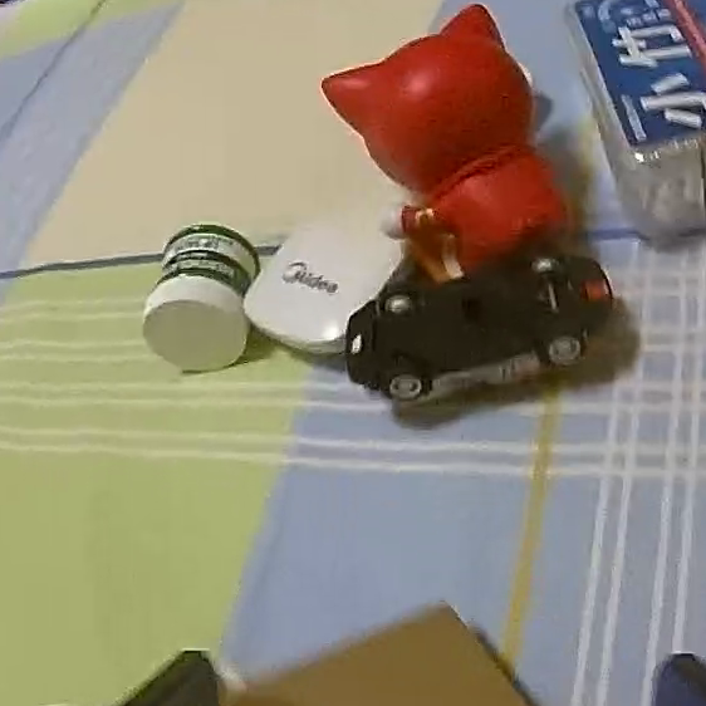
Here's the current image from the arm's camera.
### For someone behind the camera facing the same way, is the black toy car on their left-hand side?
No.

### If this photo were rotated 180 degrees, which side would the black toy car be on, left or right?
Left.

